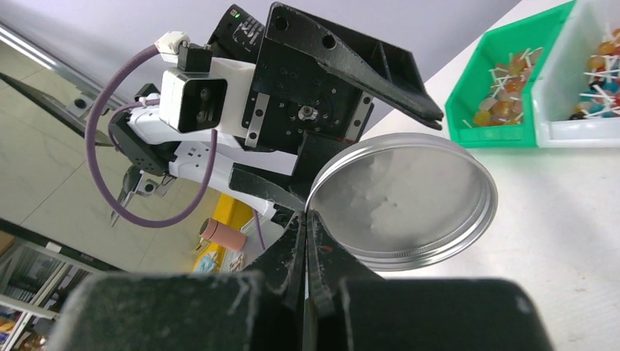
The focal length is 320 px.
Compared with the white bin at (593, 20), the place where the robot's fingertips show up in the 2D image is lower.
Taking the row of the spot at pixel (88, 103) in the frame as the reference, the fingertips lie below it.
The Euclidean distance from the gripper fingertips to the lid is 4.6 cm.
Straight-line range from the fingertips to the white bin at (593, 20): 44.6 cm.
